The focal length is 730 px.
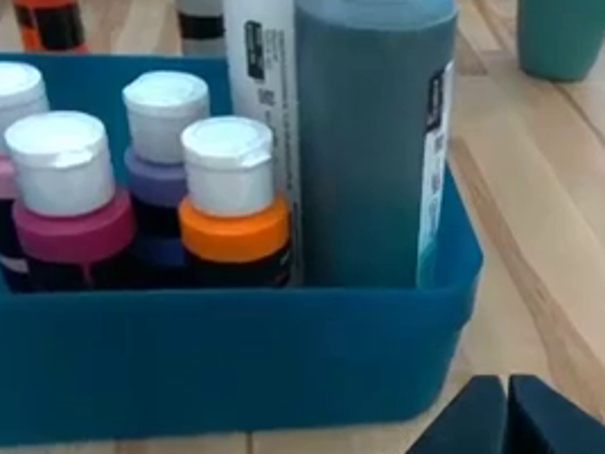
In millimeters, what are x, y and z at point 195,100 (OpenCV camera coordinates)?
(-33, -41, 256)

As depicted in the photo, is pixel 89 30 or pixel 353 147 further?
pixel 89 30

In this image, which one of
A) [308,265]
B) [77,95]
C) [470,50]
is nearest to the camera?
[308,265]

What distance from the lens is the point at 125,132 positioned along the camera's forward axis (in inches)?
15.10

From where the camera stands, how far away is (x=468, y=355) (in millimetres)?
290

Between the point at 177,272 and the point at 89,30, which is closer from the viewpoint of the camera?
the point at 177,272

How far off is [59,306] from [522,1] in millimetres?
422

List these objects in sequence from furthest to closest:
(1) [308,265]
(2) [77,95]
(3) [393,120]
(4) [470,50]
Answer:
(4) [470,50] → (2) [77,95] → (1) [308,265] → (3) [393,120]

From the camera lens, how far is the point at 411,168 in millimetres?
231

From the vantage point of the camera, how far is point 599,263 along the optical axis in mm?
341

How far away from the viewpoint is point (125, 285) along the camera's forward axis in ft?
0.82

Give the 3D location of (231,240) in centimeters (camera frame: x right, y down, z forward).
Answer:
(-2.0, 0.4, 23.0)

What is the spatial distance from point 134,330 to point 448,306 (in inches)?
3.68

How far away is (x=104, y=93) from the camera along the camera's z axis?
375 millimetres

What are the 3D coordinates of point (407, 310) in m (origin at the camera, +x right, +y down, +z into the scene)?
(0.032, 0.026, 0.223)

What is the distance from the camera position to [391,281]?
0.25 meters

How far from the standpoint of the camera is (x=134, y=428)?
10.16 inches

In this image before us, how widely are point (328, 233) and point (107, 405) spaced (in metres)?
0.09

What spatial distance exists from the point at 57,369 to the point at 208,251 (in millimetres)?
58

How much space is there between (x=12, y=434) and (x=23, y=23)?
27.5 centimetres

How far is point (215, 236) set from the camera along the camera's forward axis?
9.04 inches

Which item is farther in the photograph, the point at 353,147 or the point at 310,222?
the point at 310,222

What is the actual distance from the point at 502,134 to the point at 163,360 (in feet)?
0.97
